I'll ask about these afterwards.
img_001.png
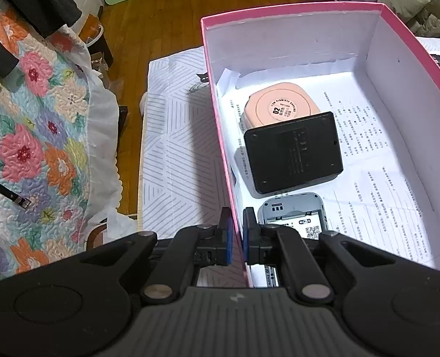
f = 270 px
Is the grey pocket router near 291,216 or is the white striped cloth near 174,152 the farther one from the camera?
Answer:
white striped cloth
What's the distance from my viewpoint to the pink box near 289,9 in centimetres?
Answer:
21.5
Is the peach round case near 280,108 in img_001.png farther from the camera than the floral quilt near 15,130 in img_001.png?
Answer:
No
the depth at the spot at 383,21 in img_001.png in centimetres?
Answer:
21.4
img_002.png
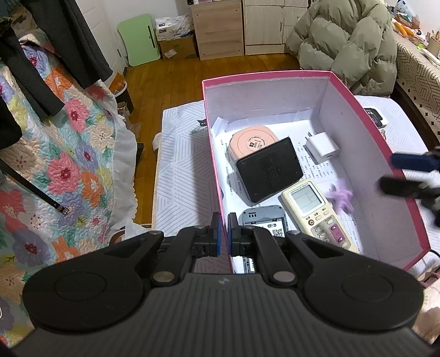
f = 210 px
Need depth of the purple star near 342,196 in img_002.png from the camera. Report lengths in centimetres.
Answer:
25.6
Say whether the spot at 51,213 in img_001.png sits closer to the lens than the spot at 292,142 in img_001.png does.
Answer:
No
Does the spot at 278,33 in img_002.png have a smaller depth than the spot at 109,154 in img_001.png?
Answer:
No
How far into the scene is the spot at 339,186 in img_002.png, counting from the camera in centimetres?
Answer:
27.3
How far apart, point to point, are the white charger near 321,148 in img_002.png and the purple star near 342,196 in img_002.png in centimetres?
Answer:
8.0
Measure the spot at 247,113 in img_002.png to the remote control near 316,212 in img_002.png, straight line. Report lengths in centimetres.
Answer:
18.1
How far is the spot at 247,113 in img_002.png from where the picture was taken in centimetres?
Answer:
31.6
